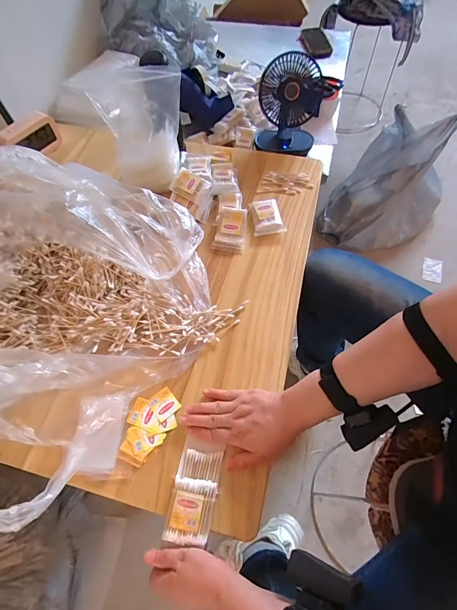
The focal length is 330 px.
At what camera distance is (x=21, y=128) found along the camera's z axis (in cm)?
76.4

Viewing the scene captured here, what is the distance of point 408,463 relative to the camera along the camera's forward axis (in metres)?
0.528

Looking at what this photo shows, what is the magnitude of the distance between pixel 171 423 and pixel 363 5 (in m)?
1.703

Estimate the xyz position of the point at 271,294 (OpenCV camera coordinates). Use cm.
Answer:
(8.0, -1.9, 60.5)

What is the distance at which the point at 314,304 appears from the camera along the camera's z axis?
0.651 metres

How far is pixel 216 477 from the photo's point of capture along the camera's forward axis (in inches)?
18.17

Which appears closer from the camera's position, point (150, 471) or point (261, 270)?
point (150, 471)

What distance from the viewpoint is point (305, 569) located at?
0.347m

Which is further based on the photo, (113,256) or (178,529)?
(113,256)

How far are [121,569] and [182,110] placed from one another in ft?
4.126

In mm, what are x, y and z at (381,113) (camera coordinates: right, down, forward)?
(758, -947, 1622)

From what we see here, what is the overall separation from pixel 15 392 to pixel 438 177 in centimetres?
161.6

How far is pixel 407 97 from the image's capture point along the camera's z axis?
5.665ft

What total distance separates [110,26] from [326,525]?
155.9cm

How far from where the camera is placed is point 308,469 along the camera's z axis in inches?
35.64

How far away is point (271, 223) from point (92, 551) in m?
0.917

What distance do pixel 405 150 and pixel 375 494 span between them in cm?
107.4

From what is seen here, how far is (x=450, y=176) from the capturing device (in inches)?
54.54

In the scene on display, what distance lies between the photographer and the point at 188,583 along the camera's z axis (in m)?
0.383

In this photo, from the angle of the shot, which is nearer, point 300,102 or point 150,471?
point 150,471

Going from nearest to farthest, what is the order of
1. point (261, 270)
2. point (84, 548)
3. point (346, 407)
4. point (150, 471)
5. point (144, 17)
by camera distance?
point (346, 407) → point (150, 471) → point (261, 270) → point (84, 548) → point (144, 17)

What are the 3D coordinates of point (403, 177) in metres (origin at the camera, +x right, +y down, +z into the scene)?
(0.593, -0.431, 1.113)

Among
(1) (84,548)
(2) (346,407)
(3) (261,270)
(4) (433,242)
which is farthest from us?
(4) (433,242)
